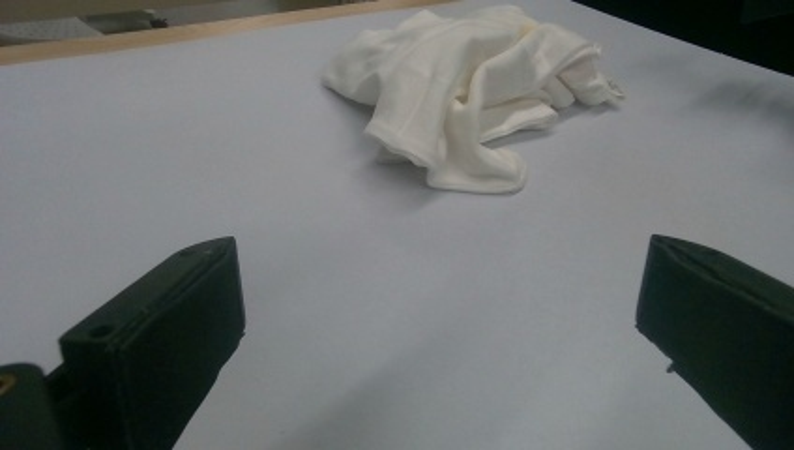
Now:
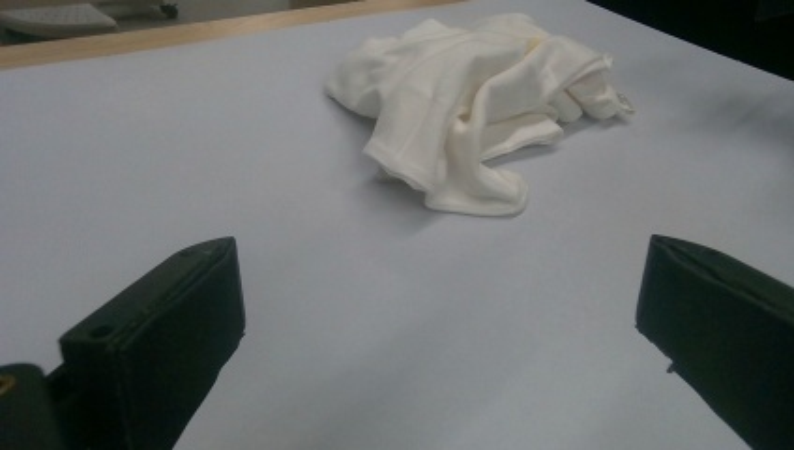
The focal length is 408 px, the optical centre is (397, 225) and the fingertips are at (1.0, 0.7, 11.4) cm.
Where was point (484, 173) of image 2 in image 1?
[483, 151]
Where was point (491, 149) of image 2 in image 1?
[489, 131]
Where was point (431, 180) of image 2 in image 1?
[433, 156]
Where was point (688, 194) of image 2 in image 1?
[681, 175]
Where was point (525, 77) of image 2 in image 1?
[519, 60]
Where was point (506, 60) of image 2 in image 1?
[501, 44]
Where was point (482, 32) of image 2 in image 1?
[475, 19]
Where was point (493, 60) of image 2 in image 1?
[488, 43]
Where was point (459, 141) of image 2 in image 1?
[458, 120]
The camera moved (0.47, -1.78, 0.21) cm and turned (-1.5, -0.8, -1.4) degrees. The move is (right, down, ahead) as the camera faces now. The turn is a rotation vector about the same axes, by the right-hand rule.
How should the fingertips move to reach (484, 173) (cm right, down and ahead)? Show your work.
Match in image 1: (483, 151)
Lens distortion: small
Corrected for the turn = (483, 151) rotated by (1.5, 0.8, 1.4) degrees = (491, 142)
Disparity in y = 142 - 173 = -31 px
Pixels from centre = 142 - 225 = -83 px
Depth = (focal length * move down - pixels from centre * move ahead) / disparity = (408 * (-1.78) - (-83) * 0.21) / (-31) = (-726.24 - (-17.43)) / (-31) = -708.81 / (-31) = 22.9 cm
Right of the camera = (x - centre x) * depth / focal length = (484 - 397) * 22.9 / 408 = 4.9 cm
Down from the camera = (y - centre y) * depth / focal length = (173 - 225) * 22.9 / 408 = -2.9 cm
Offset = (right, down, depth) - fingertips = (4.9, -2.9, 22.9) - (1.0, 0.7, 11.4) = (3.9, -3.6, 11.5) cm
Between the fingers? no
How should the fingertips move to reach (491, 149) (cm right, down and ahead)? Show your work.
Match in image 1: (489, 131)
Lens distortion: small
Corrected for the turn = (489, 131) rotated by (1.5, 0.8, 1.4) degrees = (498, 122)
Disparity in y = 122 - 149 = -27 px
Pixels from centre = 122 - 225 = -103 px
Depth = (focal length * move down - pixels from centre * move ahead) / disparity = (408 * (-1.78) - (-103) * 0.21) / (-27) = (-726.24 - (-21.63)) / (-27) = -704.61 / (-27) = 26.1 cm
Right of the camera = (x - centre x) * depth / focal length = (491 - 397) * 26.1 / 408 = 6.0 cm
Down from the camera = (y - centre y) * depth / focal length = (149 - 225) * 26.1 / 408 = -4.9 cm
Offset = (right, down, depth) - fingertips = (6.0, -4.9, 26.1) - (1.0, 0.7, 11.4) = (5.0, -5.6, 14.7) cm
Between the fingers? no
